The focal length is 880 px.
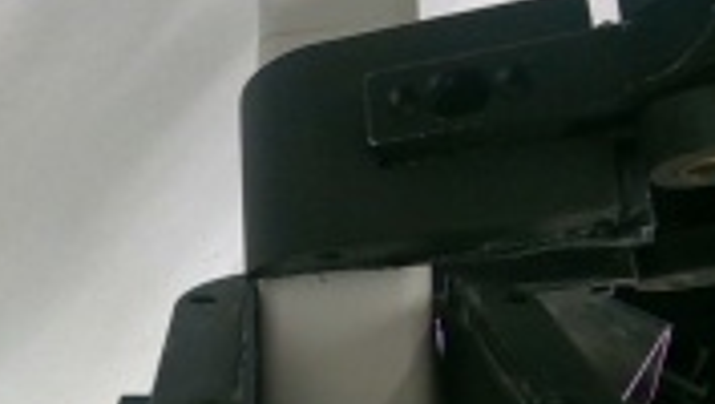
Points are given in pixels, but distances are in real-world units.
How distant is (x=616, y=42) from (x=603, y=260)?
36 mm

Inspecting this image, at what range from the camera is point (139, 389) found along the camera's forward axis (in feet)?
0.75

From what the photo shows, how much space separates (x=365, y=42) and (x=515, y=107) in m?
0.02

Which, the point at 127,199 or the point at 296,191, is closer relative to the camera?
the point at 296,191

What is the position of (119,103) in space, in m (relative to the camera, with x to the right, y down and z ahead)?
(-0.049, -0.020, 0.180)

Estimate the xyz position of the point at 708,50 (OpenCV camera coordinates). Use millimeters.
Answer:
(28, -12, 76)

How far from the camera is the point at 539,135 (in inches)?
3.38

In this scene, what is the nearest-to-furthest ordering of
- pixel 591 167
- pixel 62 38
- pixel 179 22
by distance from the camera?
pixel 591 167
pixel 62 38
pixel 179 22

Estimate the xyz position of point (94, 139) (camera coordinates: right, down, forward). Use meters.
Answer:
(-0.054, -0.013, 0.179)

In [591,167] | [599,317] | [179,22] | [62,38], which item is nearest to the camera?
[591,167]

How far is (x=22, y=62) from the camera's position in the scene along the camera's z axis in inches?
6.18

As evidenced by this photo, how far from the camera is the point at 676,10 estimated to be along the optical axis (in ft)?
0.26

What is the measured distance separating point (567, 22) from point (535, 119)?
11 mm

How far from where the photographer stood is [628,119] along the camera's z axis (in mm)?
82

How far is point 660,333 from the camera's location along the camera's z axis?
256mm

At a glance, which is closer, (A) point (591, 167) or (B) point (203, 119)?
(A) point (591, 167)

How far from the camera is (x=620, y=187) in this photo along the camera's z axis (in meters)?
0.08

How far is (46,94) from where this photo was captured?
165 mm

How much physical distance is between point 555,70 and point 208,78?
12.8cm

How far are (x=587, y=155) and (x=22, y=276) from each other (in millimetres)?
131

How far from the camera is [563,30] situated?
87 mm
